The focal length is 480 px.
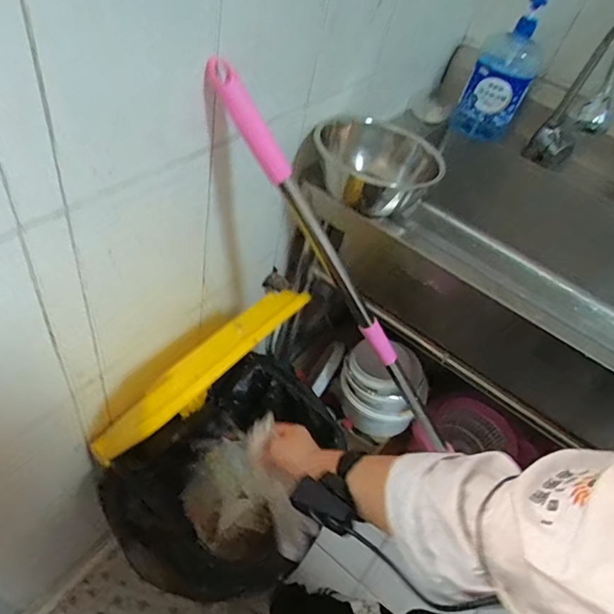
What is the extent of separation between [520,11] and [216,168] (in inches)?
25.36

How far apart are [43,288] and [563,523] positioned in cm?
50.7

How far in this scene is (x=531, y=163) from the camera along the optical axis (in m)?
1.037

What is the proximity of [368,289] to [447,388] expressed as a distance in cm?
42.7

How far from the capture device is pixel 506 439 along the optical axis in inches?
47.84

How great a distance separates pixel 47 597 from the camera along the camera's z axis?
0.966 meters

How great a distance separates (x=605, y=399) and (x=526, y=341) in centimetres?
13.9

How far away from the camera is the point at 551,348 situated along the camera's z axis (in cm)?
69.8

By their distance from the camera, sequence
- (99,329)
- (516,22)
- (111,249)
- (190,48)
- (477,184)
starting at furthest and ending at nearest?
(477,184), (516,22), (99,329), (111,249), (190,48)

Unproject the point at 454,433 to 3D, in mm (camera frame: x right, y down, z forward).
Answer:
(383, 329, 1255)

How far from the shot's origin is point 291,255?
0.953m

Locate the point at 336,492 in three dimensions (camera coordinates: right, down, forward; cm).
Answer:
(3.0, 18.8, 48.8)

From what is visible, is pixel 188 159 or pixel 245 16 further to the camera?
pixel 245 16

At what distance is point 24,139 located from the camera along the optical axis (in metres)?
0.390

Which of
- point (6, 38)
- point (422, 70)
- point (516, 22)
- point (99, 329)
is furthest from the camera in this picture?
point (422, 70)

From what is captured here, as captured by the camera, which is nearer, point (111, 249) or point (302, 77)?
point (111, 249)

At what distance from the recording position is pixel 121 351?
0.704 meters

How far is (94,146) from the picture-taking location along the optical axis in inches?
17.83

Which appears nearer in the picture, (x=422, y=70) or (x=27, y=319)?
(x=27, y=319)

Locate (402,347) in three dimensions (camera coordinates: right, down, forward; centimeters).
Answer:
(22.9, 9.7, 115.5)

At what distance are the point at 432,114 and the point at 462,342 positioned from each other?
1.646 feet

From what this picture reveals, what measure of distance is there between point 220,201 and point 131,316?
20.5cm

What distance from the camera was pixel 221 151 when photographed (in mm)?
604
